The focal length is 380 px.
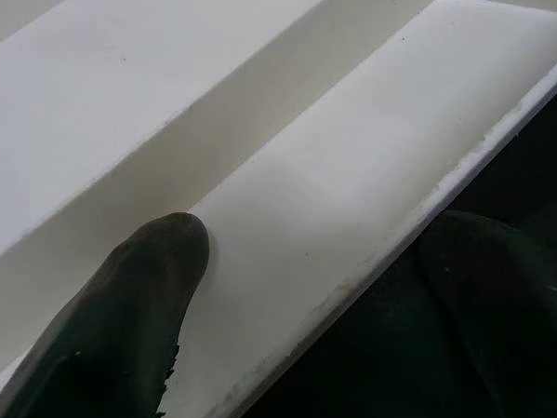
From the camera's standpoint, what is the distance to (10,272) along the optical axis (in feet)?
0.280

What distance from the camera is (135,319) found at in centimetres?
6.3

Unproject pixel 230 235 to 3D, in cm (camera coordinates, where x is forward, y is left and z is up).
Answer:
(11.2, 1.4, -0.8)

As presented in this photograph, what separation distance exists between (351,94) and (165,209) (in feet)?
0.236

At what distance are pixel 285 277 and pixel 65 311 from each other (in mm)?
55

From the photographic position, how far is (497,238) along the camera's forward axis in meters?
0.074

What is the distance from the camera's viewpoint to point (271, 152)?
0.402 ft

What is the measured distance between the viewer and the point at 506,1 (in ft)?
0.422

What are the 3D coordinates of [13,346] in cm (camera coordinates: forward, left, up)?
(9.5, 6.6, -3.4)

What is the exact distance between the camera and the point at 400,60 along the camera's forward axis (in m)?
0.131

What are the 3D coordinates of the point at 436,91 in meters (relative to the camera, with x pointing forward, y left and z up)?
(0.122, -0.052, 0.039)

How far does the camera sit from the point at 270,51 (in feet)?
0.341

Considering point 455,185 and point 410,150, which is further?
point 410,150

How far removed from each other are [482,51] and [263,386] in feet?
0.405

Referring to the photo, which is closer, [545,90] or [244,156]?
[545,90]

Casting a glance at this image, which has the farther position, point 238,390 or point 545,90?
point 545,90

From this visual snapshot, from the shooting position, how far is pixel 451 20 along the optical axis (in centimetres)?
13.2

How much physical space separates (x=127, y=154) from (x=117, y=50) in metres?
0.097

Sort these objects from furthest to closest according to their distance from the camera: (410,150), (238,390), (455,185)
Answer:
(410,150) → (455,185) → (238,390)

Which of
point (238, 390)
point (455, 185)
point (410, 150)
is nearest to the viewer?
point (238, 390)

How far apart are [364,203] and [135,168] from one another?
0.062 meters

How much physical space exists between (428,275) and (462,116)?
0.055 m

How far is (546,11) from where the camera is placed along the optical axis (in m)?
0.123
